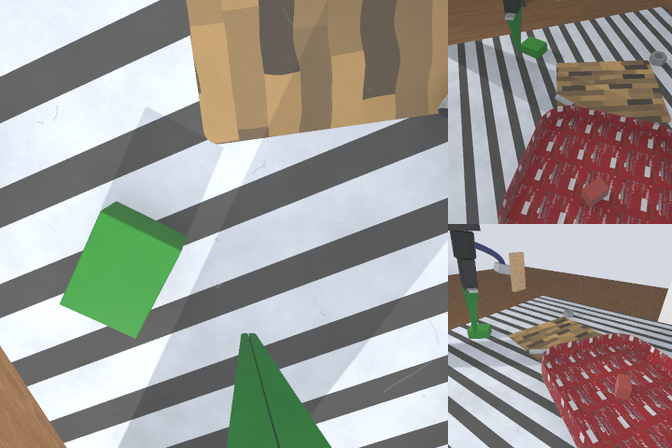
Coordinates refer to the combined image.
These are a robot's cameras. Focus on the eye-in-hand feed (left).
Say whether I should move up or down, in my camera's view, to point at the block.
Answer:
up
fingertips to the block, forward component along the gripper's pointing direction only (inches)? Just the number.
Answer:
0.8
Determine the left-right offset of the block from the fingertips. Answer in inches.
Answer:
left: 2.6
